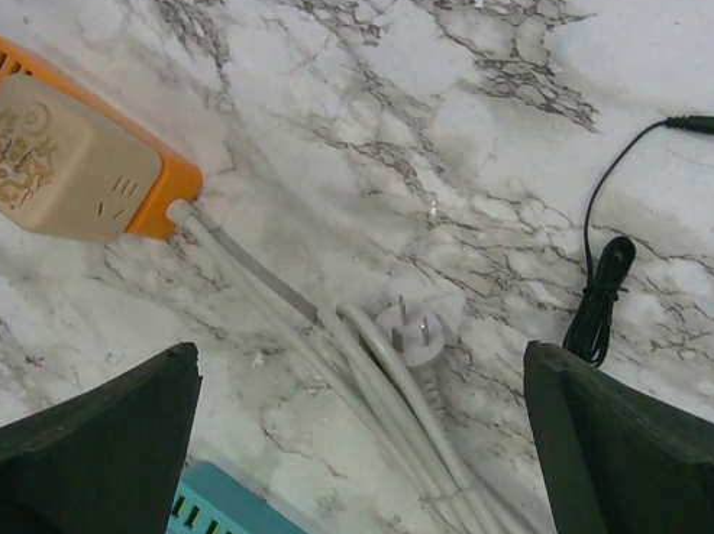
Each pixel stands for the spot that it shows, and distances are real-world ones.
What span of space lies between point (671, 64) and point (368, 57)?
0.494ft

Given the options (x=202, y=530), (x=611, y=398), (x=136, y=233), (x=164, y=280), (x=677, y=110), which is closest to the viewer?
(x=611, y=398)

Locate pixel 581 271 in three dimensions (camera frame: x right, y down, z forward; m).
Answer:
(0.109, 0.002, 0.269)

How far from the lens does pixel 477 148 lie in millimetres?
288

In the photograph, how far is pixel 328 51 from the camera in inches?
12.39

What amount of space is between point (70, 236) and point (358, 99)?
6.28 inches

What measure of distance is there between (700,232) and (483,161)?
4.23 inches

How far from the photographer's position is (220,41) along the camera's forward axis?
33.5 cm

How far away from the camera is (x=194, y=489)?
29.1 cm

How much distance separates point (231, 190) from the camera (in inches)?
12.88

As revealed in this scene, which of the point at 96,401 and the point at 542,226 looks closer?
the point at 96,401

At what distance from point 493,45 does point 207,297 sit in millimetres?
205

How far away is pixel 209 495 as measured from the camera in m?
0.292

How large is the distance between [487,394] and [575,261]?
78 millimetres

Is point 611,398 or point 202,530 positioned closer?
point 611,398

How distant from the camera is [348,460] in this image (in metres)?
0.297

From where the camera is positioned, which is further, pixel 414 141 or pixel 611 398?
pixel 414 141

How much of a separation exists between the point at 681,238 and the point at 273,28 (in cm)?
24.3

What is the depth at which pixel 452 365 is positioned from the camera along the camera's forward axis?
284mm

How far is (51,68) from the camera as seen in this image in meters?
0.347

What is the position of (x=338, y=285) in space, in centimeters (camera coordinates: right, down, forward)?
(-1.0, 1.0, 30.5)

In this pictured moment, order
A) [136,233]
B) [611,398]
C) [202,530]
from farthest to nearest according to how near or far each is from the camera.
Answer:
[136,233], [202,530], [611,398]

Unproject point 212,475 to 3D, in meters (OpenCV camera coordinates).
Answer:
(-0.079, 0.114, 0.309)
